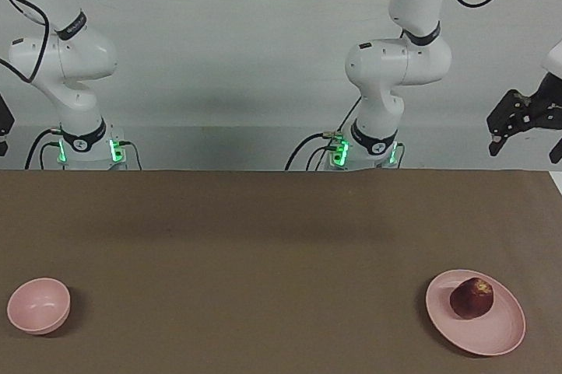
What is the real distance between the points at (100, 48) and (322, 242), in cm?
68.7
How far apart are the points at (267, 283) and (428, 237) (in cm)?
40.2
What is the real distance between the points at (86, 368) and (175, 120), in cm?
125.6
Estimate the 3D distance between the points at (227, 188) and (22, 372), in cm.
63.1
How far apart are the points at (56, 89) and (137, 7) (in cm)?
55.3
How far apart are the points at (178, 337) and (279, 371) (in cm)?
21.0
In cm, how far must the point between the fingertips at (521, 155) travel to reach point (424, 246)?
38.7
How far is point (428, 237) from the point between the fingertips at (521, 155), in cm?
39.5
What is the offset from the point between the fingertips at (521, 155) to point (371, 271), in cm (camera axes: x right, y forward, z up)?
-12.6, 32.6, -18.9
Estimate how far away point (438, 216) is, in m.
1.147
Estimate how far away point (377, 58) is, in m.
1.108
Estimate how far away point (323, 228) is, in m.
1.134
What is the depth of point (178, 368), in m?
0.920
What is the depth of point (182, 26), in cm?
159.5
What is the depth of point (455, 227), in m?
1.134
